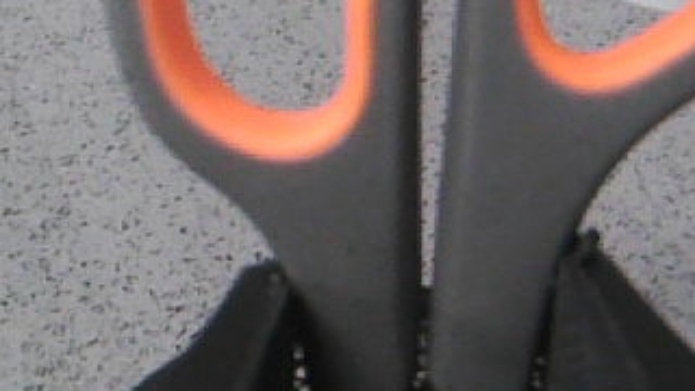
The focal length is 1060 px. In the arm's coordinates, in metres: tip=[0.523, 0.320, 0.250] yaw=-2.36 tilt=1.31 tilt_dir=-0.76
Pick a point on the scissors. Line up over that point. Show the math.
Scissors: at (461, 5)
Going straight down, the gripper lands at: (431, 336)
Gap right in the picture ≈ 0.008 m
Gap up in the picture ≈ 0.004 m
Picture right, in the arm's axes = (cos(yaw), sin(yaw)) = (cos(-2.36), sin(-2.36)) = (-0.710, -0.704)
Picture up, in the arm's axes = (-sin(yaw), cos(yaw)) = (0.704, -0.710)
Move = gap right * picture right + gap up * picture up = 0.008 * (-0.710, -0.704) + 0.004 * (0.704, -0.710) = (-0.003, -0.008) m
Target = tip + move = (0.523, 0.320) + (-0.003, -0.008) = (0.520, 0.312) m
Distance to move = sqrt((-0.003)^2 + (-0.008)^2) = 0.009 m
Lined up to begin with (within 0.02 m)? 0.009 < 0.02, so yes
